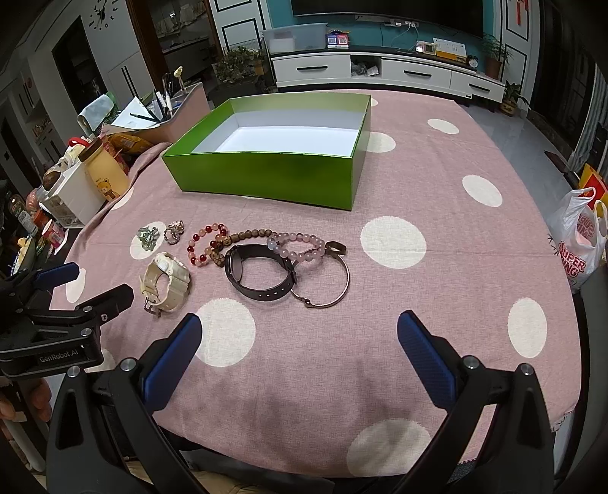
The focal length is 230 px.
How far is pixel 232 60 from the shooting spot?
56.43 inches

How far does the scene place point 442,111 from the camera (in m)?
0.415

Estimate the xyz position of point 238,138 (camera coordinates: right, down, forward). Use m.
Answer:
(-0.122, -0.211, 0.413)

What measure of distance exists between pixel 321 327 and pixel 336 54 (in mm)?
1877

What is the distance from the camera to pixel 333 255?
0.774 feet

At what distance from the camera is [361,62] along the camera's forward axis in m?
1.387

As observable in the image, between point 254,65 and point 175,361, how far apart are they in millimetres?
2157

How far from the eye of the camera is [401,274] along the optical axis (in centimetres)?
21.4

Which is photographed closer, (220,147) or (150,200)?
(150,200)

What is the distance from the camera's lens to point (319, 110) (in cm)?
36.3

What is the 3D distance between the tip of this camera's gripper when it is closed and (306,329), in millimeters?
78

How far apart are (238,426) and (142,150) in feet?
1.986

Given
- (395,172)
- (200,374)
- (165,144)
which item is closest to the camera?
(200,374)

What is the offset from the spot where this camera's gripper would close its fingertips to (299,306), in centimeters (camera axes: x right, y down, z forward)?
(-0.2, 1.8, 8.2)

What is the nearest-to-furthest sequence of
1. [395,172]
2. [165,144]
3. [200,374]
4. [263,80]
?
[200,374], [395,172], [165,144], [263,80]

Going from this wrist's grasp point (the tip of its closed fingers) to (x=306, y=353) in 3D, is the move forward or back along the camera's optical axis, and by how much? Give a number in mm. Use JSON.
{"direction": "forward", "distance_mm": 56}

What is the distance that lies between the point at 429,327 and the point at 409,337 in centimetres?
11.1

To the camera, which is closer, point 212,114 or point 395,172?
point 395,172

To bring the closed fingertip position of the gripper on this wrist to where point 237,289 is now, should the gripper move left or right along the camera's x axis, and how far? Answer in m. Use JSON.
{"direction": "left", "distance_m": 0.061}

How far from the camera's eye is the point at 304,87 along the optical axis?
5.245 feet

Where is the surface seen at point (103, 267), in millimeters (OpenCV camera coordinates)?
(-318, 33, 277)

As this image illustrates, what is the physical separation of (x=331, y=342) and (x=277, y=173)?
0.185 metres

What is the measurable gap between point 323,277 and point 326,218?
75 millimetres

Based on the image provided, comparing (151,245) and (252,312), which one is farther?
(151,245)

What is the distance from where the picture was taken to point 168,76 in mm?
423

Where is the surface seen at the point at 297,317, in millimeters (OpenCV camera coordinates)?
(-3, 64, 205)

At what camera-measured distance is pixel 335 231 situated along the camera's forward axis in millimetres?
255
